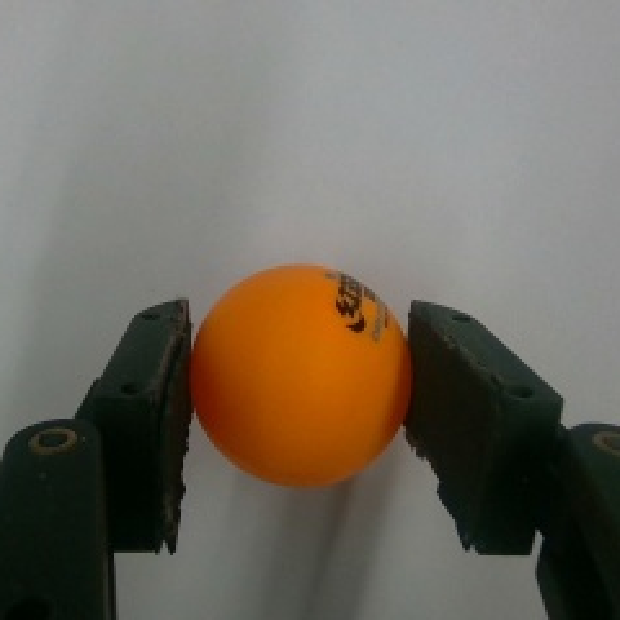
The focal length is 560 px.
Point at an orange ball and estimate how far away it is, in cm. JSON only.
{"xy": [300, 355], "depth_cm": 7.9}
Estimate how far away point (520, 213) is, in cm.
14.1
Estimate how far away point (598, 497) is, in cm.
5.7
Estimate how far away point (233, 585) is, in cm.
14.3
